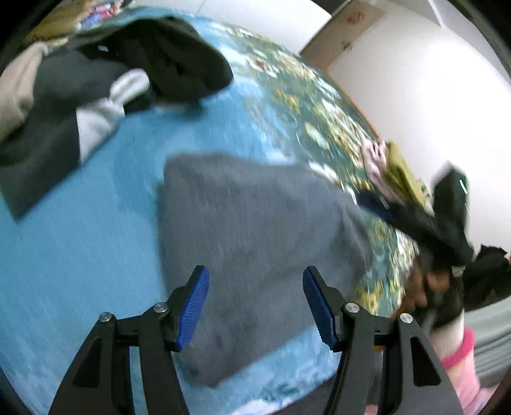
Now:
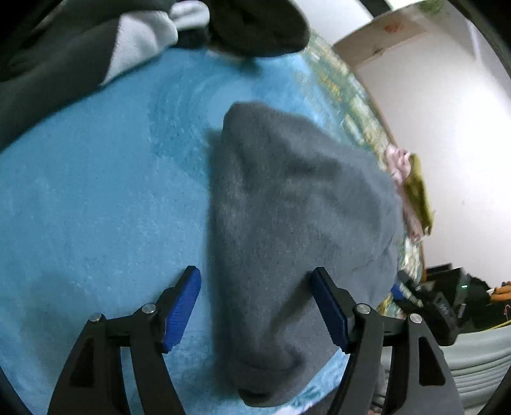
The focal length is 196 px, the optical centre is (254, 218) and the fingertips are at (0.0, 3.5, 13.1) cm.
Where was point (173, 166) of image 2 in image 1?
[136, 215]
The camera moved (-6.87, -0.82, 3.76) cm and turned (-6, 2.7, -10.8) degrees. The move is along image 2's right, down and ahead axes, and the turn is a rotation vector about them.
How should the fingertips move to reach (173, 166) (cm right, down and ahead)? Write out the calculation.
Same point in image 1: (136, 215)
Lens distortion: too large to triangulate
Estimated depth: about 12.5 cm
Right of the camera: about -5.6 cm
Down from the camera: about -3.6 cm
Offset = (right, down, depth) - fingertips = (-5.6, -3.6, 12.5) - (0.0, 3.5, 13.1) = (-5.6, -7.1, -0.6) cm
Between the fingers? no
